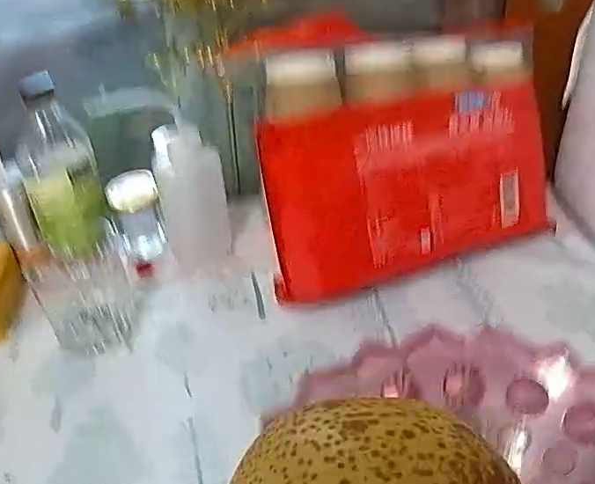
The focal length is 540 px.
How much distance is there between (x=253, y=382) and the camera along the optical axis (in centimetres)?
39.9

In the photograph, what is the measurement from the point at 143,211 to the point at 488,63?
13.76 inches

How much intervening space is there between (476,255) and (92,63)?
449mm

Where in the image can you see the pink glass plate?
(558, 416)

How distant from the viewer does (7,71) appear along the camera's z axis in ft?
1.69

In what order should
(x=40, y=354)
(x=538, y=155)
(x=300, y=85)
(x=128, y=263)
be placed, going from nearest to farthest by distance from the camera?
1. (x=300, y=85)
2. (x=40, y=354)
3. (x=538, y=155)
4. (x=128, y=263)

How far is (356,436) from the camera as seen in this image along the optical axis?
87 mm

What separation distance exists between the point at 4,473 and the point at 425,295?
0.38 m

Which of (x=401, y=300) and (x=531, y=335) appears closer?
(x=531, y=335)

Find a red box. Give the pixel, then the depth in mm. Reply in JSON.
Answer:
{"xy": [409, 187], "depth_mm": 440}

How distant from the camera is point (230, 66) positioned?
410 mm

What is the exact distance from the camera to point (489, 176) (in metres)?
0.47

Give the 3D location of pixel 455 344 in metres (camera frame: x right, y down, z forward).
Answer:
(0.101, 0.064, 0.333)

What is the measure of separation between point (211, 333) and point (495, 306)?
0.25m

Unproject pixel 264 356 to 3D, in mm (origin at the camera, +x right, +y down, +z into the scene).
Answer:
(-26, 89, 419)

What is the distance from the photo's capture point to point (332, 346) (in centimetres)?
42.3

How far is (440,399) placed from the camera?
1.087ft

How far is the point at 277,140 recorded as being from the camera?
40.3 centimetres

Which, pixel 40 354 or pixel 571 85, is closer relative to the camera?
pixel 40 354
